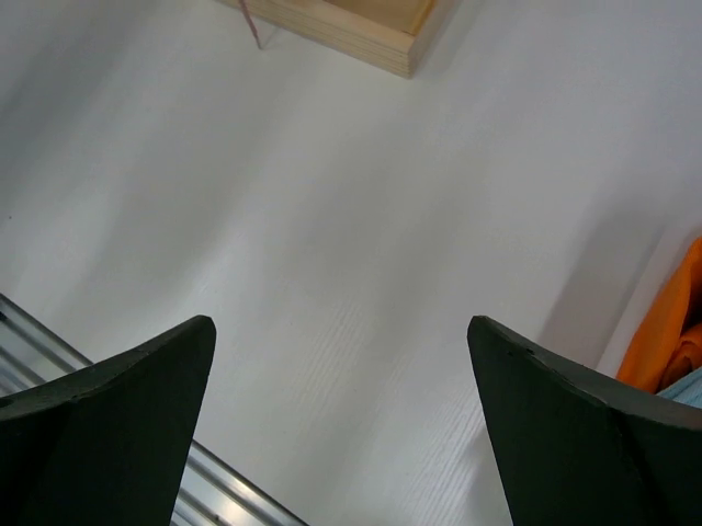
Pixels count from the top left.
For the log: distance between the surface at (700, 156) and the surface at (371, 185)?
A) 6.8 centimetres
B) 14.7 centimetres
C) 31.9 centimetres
C)
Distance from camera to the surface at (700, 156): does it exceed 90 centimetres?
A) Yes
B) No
B)
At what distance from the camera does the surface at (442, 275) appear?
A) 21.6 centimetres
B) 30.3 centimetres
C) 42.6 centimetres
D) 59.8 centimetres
C)
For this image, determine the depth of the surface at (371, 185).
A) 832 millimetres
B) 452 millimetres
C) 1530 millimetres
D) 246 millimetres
B)
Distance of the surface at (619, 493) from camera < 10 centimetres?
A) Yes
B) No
A)
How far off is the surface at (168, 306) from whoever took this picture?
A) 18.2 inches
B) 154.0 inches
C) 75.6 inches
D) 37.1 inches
A)
